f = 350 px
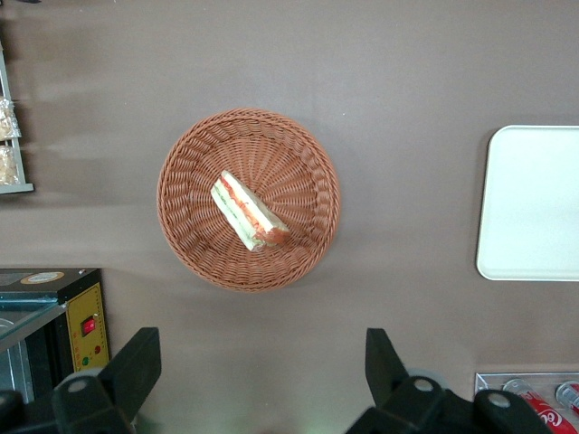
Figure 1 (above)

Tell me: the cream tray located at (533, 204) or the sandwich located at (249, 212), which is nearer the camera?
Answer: The sandwich
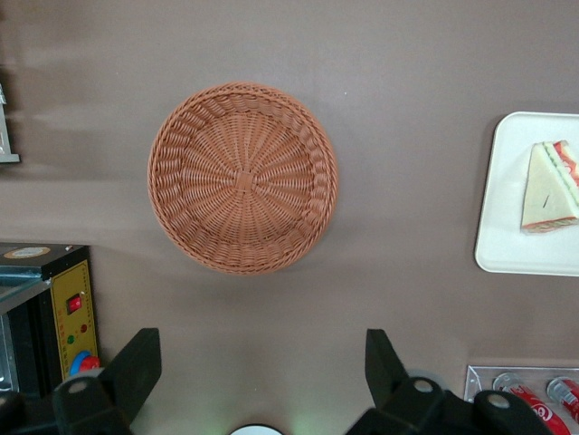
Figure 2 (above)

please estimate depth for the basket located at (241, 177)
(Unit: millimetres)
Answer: 575 mm
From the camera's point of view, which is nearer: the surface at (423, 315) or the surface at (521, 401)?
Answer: The surface at (521, 401)
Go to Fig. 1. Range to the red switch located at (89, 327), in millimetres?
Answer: 595 mm
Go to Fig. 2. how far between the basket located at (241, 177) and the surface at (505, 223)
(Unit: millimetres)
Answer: 449 mm
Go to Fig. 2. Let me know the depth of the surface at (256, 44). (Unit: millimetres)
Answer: 544 mm
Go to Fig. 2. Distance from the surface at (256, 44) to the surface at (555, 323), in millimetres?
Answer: 704 mm
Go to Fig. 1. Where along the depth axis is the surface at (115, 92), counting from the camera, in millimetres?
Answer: 583 mm
